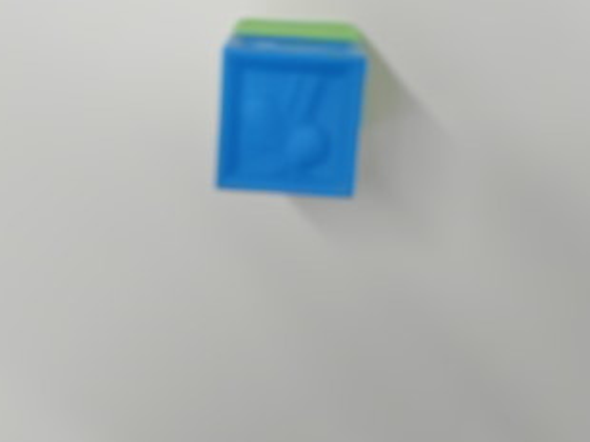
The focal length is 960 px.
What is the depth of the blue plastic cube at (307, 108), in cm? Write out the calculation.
Physical size ≈ 5.2 cm
Edges: (223, 104), (360, 112)
Apparent size = √((360 - 223)² + (112 - 104)²) = 137 px
Distance from the camera = focal length · physical size / apparent size = 960 · 5.2 / 137 = 36.4 cm
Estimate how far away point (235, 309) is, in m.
0.492
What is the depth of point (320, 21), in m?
0.453
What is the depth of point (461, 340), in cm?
49.9
